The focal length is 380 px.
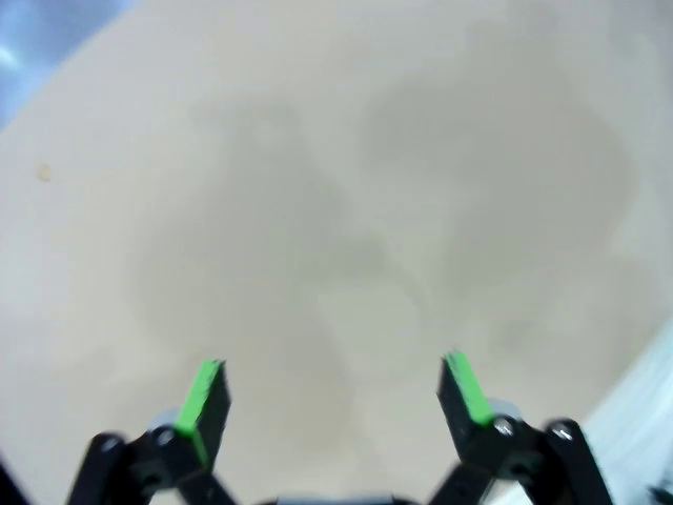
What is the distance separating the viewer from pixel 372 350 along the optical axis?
0.925 ft

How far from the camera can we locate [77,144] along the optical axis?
0.280m

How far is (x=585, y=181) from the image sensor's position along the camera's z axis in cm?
29.3

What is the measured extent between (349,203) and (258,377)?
14.9 centimetres

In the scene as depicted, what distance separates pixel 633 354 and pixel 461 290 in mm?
212

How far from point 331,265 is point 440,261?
0.273 feet

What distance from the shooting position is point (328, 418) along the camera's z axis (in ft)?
0.915

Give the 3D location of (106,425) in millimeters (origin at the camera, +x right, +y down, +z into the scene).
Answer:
(-200, 146, 270)

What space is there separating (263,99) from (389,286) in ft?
0.588

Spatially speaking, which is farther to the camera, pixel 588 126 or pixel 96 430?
pixel 588 126

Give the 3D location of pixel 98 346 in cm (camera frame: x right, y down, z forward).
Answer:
(-19.9, 7.4, 27.3)

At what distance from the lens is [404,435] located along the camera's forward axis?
0.920 feet

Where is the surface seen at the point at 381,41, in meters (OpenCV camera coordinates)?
(0.040, -0.188, 0.292)

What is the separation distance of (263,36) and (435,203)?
0.676 feet

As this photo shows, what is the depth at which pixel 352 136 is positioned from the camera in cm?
28.8

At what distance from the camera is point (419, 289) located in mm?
285

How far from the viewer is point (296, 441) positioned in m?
0.277

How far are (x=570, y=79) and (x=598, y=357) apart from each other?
269 mm

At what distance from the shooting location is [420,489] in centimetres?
27.9
